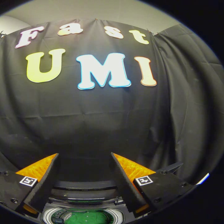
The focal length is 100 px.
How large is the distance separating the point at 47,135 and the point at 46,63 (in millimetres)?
613

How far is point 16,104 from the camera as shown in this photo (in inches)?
19.34

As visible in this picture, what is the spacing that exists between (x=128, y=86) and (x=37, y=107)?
0.65m

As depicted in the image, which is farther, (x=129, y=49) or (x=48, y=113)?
(x=129, y=49)

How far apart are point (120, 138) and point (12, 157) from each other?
949 millimetres

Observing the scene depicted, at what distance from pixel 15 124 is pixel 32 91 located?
1.054ft

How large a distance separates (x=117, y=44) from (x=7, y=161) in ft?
4.91

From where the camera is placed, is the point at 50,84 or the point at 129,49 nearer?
the point at 50,84

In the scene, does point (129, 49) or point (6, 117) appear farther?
point (129, 49)

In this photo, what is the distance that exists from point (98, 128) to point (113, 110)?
0.16 meters

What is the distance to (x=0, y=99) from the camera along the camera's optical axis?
0.41 m

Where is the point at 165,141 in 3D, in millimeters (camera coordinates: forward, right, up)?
(779, 492, -279)

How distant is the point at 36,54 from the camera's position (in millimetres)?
501

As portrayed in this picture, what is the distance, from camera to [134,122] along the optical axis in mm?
718

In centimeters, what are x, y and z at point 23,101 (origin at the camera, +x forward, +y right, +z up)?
(51.3, -60.3, 9.3)

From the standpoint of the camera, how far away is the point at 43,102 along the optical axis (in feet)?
1.84

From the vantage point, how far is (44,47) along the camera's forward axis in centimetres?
51.5

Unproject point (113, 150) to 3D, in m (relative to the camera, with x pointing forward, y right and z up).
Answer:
(0.697, 0.025, -0.320)

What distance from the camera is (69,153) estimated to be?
2.032 ft

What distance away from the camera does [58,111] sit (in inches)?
23.18

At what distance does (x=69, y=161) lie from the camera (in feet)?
2.05
